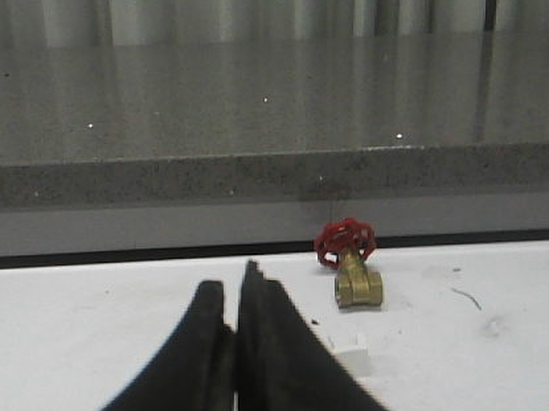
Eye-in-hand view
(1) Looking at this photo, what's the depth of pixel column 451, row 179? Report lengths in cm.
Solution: 58.2
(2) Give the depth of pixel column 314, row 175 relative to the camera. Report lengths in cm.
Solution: 57.1
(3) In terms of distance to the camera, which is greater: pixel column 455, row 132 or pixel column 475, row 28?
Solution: pixel column 475, row 28
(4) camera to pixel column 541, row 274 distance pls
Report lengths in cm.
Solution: 55.3
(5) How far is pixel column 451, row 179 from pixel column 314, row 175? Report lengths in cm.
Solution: 12.2
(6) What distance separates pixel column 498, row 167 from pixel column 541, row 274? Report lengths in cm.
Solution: 9.7
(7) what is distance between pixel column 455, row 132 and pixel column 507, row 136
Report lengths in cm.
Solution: 4.4
